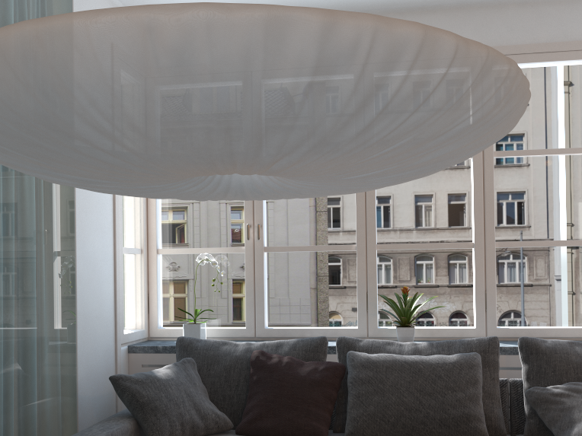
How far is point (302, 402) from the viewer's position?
3165 millimetres

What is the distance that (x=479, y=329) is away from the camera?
12.8 feet

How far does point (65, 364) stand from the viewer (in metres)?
3.16

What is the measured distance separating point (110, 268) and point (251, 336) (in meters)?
0.96

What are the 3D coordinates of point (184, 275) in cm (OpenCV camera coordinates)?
(-1005, 549, 6348)

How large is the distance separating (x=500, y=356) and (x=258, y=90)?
2.84 metres

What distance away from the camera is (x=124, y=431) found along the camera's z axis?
2919 mm

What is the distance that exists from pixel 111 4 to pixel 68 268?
1589 mm

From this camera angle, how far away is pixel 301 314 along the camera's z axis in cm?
6005

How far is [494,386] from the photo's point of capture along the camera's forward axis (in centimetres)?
324

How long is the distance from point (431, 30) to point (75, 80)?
2.02ft

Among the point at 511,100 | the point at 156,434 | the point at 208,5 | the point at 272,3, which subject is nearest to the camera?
the point at 208,5

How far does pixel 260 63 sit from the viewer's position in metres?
1.12

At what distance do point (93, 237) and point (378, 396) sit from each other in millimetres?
1671

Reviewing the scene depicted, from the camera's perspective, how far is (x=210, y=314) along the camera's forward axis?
62.4 meters

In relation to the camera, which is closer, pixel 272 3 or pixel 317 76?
pixel 317 76

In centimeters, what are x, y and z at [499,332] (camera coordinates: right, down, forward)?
(121, 66, 388)

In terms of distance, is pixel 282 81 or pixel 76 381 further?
pixel 76 381

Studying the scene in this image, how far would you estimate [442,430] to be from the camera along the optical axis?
302 cm

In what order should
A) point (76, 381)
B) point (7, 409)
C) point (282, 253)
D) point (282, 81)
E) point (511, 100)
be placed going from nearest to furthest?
point (282, 81), point (511, 100), point (7, 409), point (76, 381), point (282, 253)

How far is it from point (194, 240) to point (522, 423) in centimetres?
6123

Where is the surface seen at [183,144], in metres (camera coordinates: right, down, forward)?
(-0.21, -0.14, 1.33)

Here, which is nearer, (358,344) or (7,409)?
(7,409)
